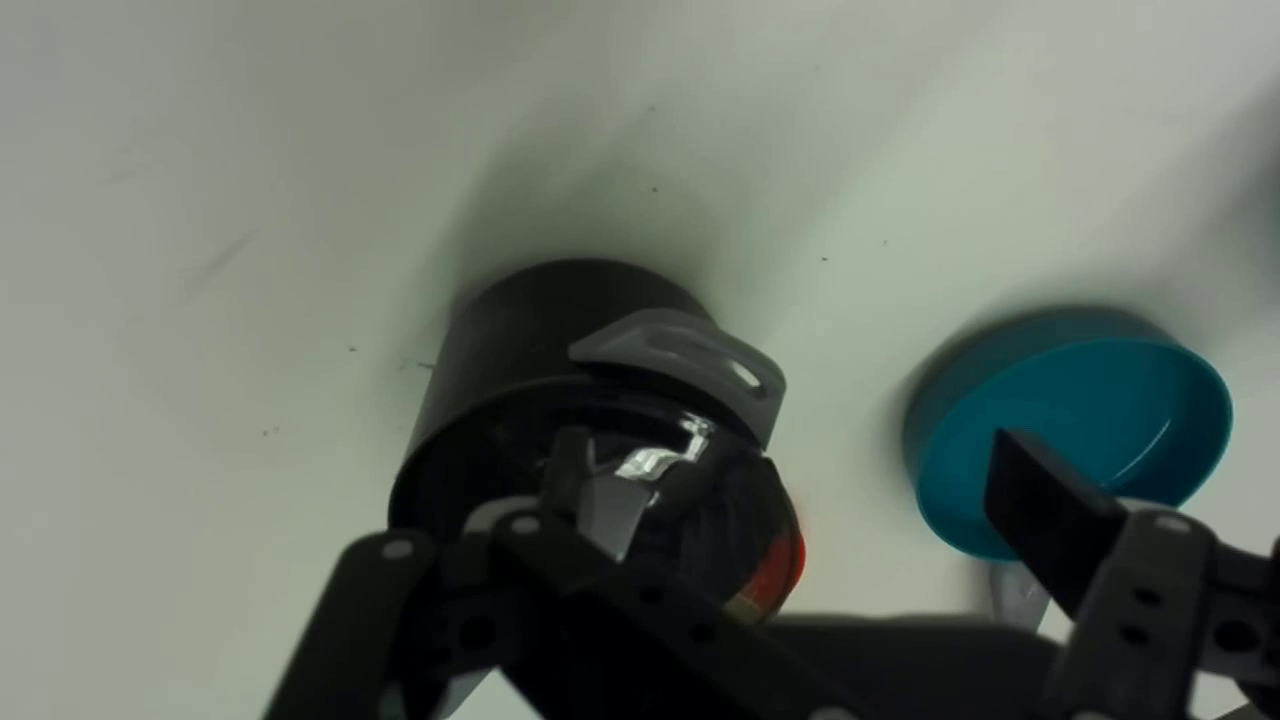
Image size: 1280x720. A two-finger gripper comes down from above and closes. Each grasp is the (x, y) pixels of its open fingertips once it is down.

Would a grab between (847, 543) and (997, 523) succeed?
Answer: No

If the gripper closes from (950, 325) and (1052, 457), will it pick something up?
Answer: Yes

